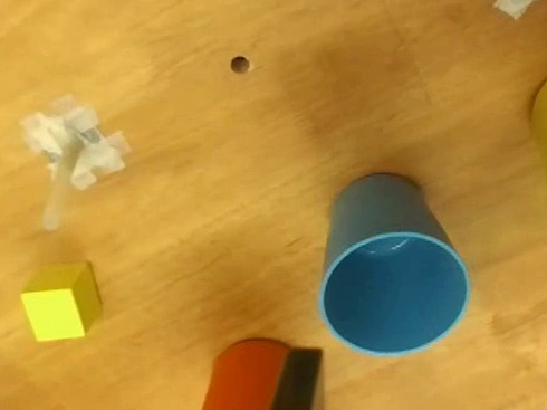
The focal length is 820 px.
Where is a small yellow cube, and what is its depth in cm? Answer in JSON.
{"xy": [63, 292], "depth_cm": 45.7}
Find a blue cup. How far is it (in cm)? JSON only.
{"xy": [395, 292], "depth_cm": 46.8}
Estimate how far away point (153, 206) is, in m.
0.465
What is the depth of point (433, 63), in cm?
43.6
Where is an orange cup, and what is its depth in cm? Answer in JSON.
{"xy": [246, 373], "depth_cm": 49.3}
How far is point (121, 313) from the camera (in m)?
0.504
